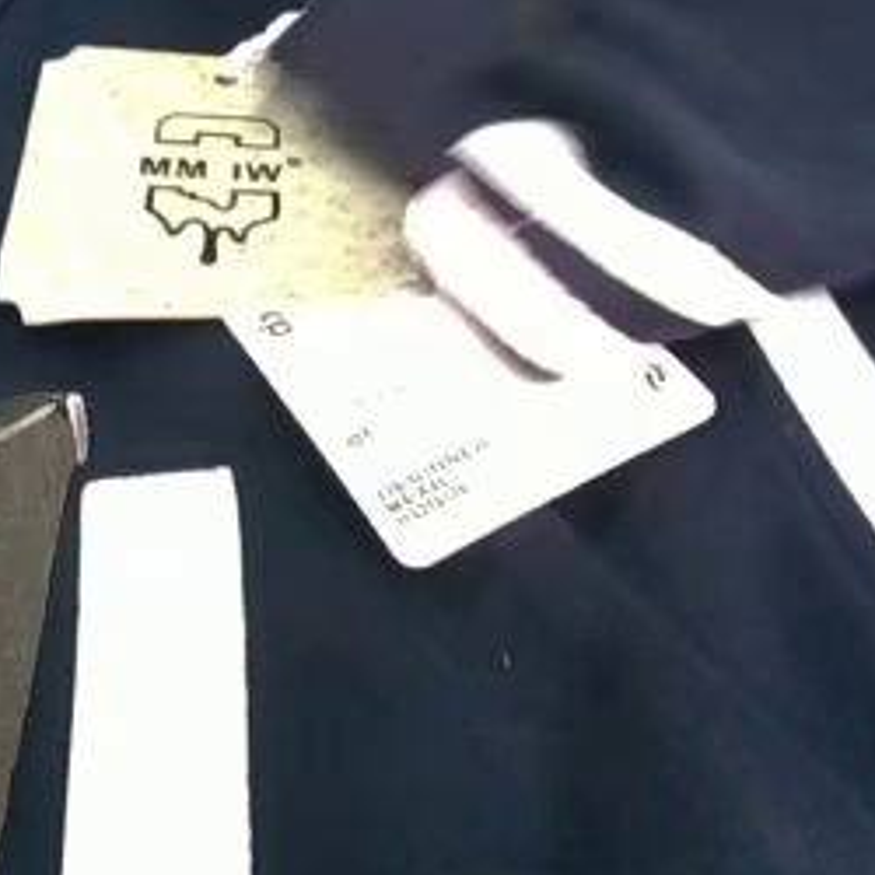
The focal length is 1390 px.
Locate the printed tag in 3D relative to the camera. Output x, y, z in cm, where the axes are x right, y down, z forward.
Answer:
(-4.6, -2.2, 24.0)
